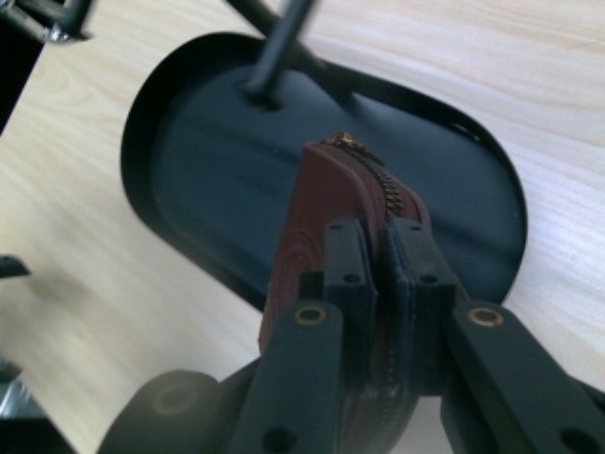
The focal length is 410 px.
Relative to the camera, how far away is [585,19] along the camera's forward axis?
8.36 inches

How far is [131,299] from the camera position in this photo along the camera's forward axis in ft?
1.088

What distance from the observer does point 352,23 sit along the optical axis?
0.919ft

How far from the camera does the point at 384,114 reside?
25.6cm

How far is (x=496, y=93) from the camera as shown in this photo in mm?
229

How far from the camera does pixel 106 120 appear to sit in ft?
1.252

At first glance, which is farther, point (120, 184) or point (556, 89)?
point (120, 184)

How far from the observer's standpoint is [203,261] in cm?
30.0

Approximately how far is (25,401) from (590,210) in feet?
1.480

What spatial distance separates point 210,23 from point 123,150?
0.413ft

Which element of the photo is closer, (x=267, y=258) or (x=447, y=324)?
(x=447, y=324)

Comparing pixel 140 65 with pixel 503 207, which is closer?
pixel 503 207

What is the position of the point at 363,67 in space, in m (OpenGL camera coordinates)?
(0.042, 0.107, -0.273)

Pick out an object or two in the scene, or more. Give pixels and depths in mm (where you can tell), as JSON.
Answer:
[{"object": "black oval tray", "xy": [191, 161], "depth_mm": 327}, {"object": "brown zipped pouch", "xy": [343, 203]}]

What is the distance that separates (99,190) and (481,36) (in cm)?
32.2

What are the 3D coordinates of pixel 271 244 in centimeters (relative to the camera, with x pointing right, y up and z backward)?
(-2.0, -1.2, -28.1)

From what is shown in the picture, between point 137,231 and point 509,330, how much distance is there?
32.2 cm

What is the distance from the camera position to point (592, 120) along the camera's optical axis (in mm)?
204
